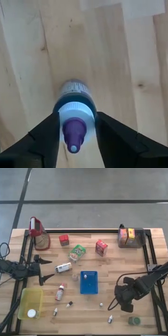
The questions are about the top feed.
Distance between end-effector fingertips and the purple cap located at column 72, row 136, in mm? 18mm
